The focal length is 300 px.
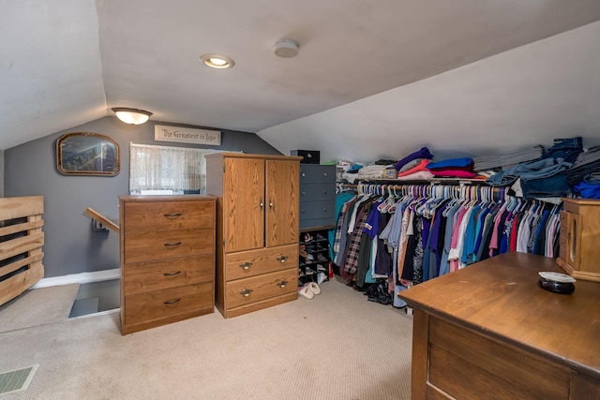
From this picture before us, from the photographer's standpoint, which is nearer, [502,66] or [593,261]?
[593,261]

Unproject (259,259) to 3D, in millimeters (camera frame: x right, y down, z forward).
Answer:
(-398, 576, 2891)

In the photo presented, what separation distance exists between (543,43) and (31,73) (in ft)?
9.62

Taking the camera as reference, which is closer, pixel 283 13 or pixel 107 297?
pixel 283 13

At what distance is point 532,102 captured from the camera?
2.04 m

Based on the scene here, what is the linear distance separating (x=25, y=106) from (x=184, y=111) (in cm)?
147

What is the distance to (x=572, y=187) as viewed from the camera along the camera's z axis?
2.06 metres

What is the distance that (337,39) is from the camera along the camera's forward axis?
5.47 feet

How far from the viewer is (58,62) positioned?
1.73 metres

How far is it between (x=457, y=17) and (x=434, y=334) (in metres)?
1.44

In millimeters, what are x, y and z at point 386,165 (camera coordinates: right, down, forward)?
(1016, -406, 3473)

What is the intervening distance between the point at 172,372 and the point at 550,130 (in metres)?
3.18

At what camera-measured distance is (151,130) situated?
13.1 feet

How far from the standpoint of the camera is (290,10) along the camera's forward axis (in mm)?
1376

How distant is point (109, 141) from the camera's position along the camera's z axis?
3717 millimetres

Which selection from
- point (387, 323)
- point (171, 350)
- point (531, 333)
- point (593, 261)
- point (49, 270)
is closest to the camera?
point (531, 333)

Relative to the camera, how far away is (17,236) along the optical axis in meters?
3.13

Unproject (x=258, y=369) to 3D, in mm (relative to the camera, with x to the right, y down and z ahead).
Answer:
(-285, 1158, 2023)

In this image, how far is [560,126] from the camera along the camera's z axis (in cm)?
211

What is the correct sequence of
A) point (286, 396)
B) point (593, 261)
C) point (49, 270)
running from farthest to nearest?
point (49, 270), point (286, 396), point (593, 261)

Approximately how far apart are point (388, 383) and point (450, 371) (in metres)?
1.04

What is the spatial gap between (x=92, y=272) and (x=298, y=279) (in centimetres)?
262

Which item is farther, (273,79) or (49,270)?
(49,270)
